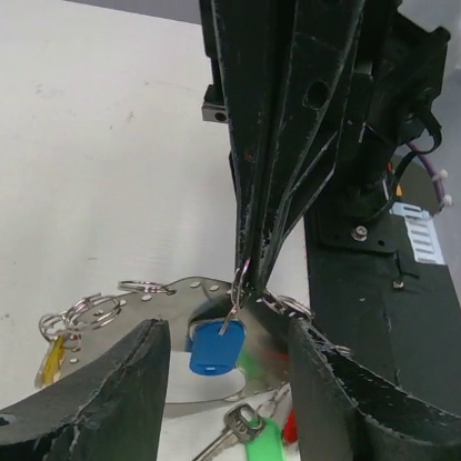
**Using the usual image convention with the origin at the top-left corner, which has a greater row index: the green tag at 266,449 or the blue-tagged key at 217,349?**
The green tag.

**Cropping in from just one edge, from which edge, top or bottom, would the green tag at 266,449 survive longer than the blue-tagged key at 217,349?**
Top.

